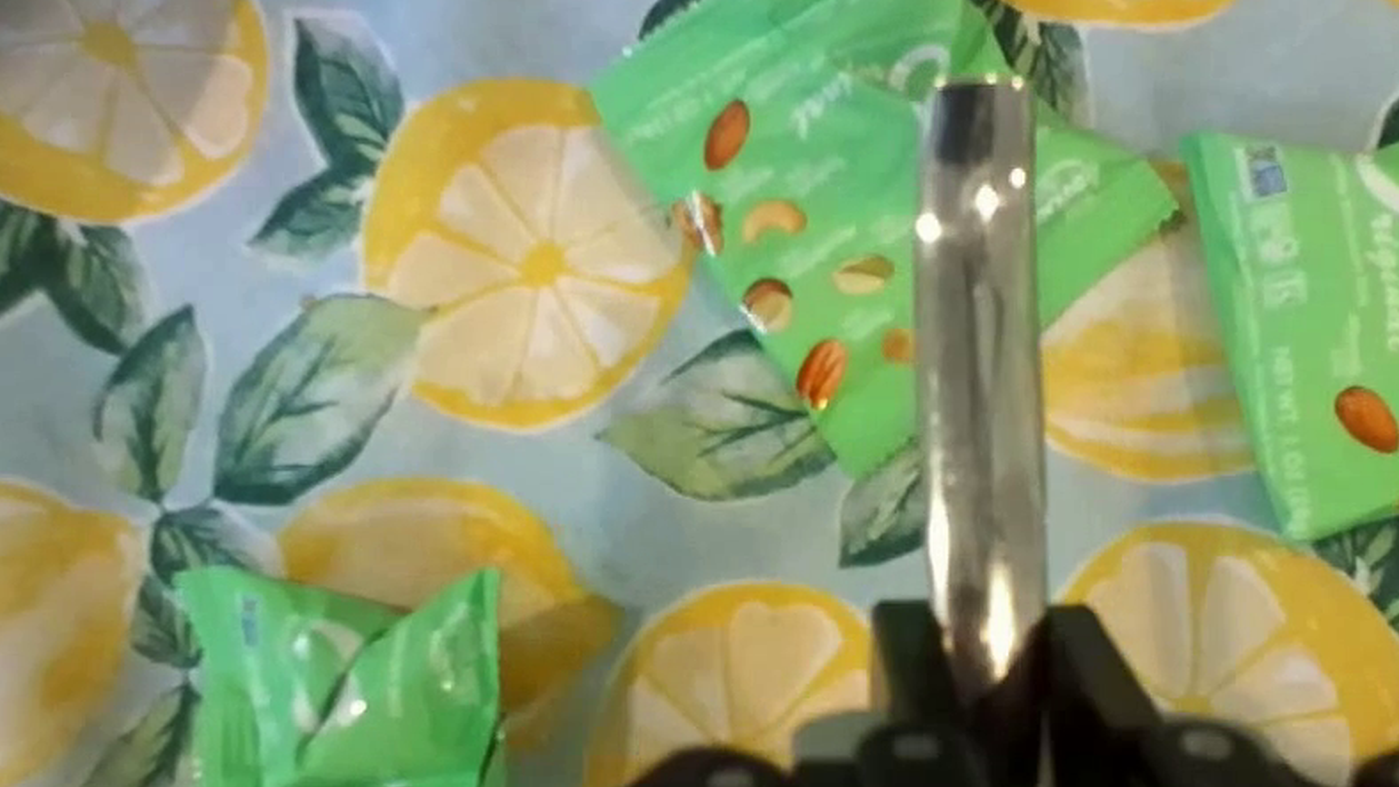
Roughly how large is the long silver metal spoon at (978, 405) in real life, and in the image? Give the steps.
Physical size ~ 8.1 cm
Edges: (968, 81), (990, 745)
Size in the image = sqrt((990 - 968)**2 + (745 - 81)**2) = 664 px
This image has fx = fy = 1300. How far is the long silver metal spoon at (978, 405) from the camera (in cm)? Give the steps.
Depth = focal length * physical size / size in the image = 1300 * 8.1 / 664 = 15.9 cm
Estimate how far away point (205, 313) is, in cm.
29.6
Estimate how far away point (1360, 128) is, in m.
0.278
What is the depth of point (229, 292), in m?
0.296
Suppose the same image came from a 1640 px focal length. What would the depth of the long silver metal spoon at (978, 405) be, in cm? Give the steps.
Depth = focal length * physical size / size in the image = 1640 * 8.1 / 664 = 20.0 cm
